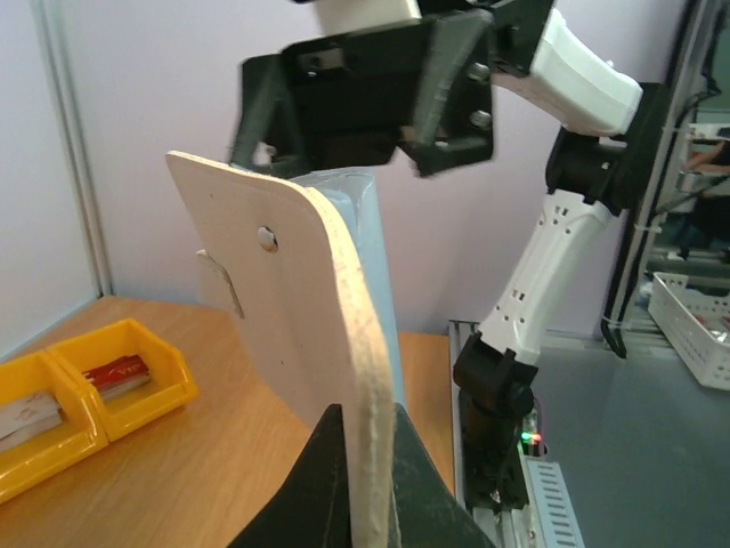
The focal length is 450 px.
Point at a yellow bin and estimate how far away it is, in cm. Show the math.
Position in the image: (171, 387)
Edges: (85, 392), (171, 346)
Apparent size = √((171 - 85)² + (392 - 346)²) = 98 px
Actual size ≈ 11.9 cm
Depth = focal length · actual size / apparent size = 450 · 11.9 / 98 = 54.6 cm
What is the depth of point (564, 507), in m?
0.493
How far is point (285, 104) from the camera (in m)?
0.228
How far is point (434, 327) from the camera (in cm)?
86.9
